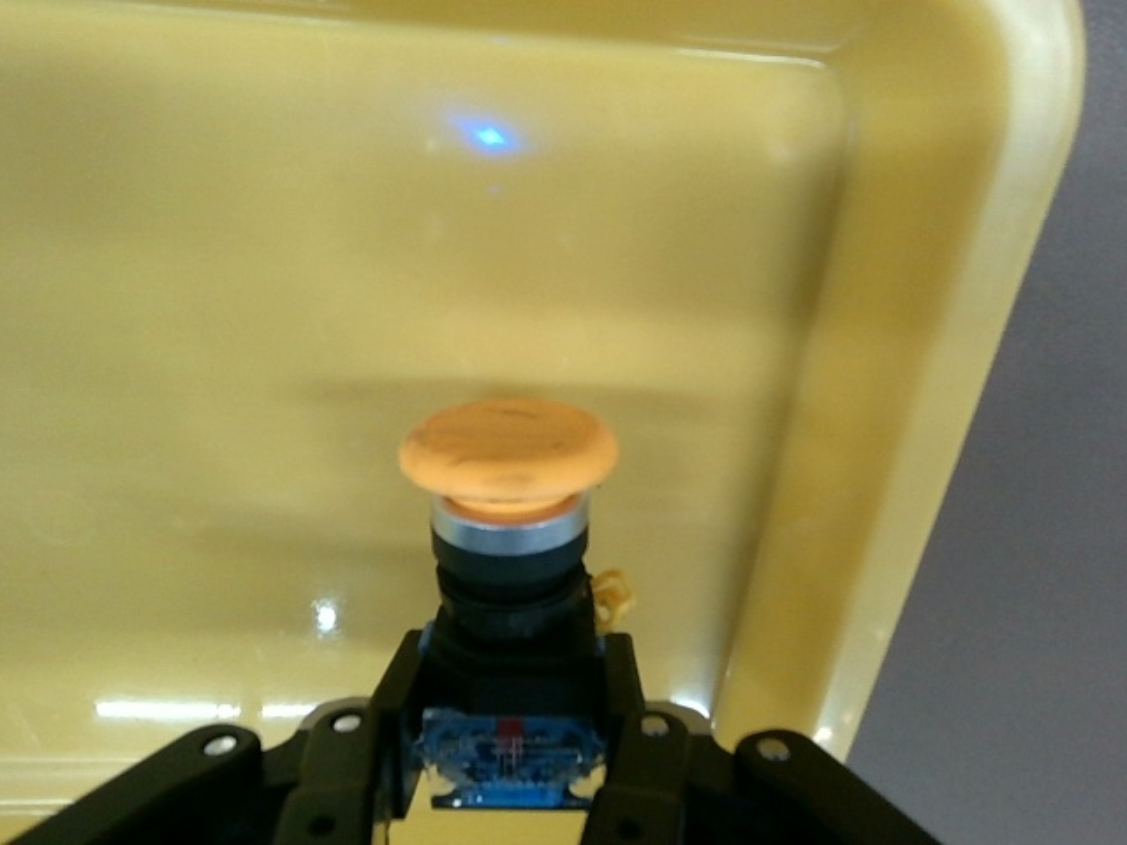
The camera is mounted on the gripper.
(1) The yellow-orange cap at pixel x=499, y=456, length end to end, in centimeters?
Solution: 3.9 cm
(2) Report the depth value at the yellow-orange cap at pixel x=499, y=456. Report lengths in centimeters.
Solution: 11.9 cm
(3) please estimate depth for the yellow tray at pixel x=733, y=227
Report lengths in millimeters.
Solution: 141 mm
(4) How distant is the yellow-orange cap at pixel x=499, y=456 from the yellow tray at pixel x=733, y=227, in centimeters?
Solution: 6.9 cm
